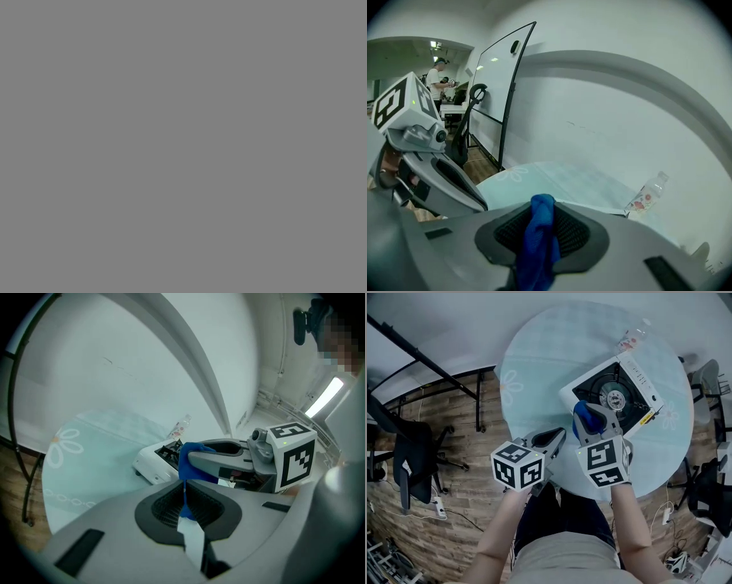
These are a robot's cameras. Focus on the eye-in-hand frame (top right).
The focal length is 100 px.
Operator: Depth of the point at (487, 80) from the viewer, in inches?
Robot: Its depth is about 31.4in.
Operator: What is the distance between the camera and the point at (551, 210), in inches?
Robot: It's roughly 3.5in from the lens.
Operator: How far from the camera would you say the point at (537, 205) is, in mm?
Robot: 94mm.
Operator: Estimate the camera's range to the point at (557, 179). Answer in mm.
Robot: I'd say 414mm.
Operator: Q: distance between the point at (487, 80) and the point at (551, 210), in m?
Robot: Around 1.223m.
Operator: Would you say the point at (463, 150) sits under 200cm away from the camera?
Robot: yes
